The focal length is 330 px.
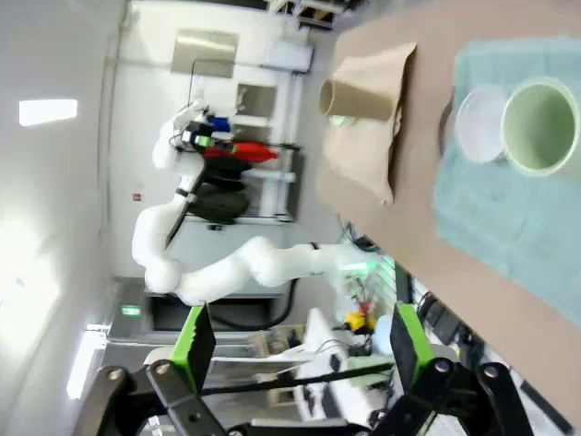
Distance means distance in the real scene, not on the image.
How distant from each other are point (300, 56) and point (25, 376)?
4.53 m

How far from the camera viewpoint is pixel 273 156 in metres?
4.37

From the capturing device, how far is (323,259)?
3.489ft

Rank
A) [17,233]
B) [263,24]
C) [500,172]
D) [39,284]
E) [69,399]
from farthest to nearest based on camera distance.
[263,24], [69,399], [39,284], [17,233], [500,172]

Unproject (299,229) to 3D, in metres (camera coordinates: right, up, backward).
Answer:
(0.112, -0.141, -4.274)

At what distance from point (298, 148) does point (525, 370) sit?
4.21 m

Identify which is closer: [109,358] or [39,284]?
[39,284]

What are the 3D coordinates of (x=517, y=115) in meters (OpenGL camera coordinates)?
(0.219, 0.101, -0.260)

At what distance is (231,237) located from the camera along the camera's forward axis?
4.75 meters

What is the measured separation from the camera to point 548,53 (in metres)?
0.31

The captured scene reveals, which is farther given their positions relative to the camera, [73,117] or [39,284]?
[73,117]

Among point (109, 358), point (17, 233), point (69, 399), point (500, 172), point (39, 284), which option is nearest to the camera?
point (500, 172)

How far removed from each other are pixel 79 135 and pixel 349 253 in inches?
130.08

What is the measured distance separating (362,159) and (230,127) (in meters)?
3.75

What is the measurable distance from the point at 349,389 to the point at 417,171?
79.7cm

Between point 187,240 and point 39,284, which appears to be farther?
point 187,240

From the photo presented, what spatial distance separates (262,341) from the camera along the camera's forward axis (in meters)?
3.45

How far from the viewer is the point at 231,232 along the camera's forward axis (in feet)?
15.46

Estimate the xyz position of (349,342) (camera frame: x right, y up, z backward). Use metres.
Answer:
(0.218, -0.465, -1.180)

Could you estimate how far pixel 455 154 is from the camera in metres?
0.52

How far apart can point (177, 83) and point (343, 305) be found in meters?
3.82

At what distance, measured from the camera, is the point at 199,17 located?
146.19 inches

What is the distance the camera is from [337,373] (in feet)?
2.43
